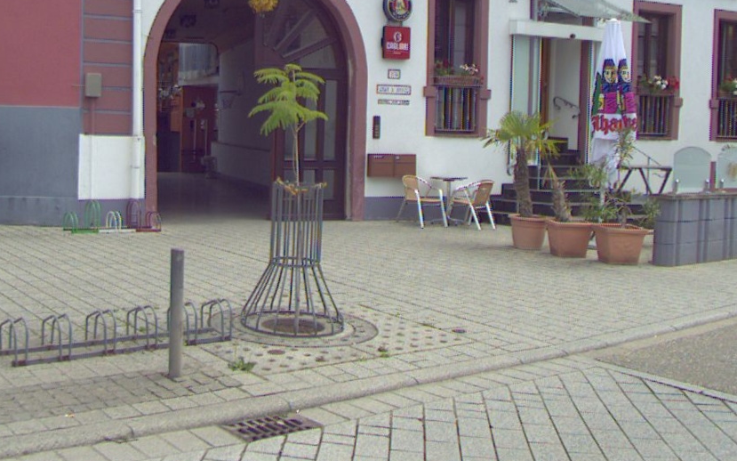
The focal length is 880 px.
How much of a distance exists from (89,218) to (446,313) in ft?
19.5

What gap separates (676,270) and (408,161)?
511 centimetres

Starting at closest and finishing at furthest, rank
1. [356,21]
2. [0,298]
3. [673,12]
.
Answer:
[0,298] → [356,21] → [673,12]

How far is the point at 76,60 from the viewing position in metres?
11.3

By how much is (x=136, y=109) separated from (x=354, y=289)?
5266mm

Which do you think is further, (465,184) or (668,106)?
(668,106)

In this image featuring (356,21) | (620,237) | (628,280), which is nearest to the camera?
(628,280)

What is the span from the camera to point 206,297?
295 inches

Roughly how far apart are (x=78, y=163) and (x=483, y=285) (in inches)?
231

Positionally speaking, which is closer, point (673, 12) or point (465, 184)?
point (465, 184)

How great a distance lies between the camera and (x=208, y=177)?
986 inches

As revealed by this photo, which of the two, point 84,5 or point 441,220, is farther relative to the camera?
point 441,220

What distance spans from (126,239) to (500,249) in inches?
179

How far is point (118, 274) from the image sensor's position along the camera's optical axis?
8115 millimetres

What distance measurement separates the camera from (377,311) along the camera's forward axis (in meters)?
7.47

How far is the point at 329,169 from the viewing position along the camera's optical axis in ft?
46.6

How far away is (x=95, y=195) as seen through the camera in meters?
11.7

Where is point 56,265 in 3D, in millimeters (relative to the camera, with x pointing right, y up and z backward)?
(-3051, -351, -8270)

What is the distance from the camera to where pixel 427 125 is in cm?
1473

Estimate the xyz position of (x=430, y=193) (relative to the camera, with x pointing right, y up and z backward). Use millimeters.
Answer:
(923, 562, -13967)

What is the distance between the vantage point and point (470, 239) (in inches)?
465

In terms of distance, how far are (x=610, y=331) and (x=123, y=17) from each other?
764 cm

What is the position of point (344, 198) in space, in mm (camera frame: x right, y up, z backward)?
(-411, 494, -14175)
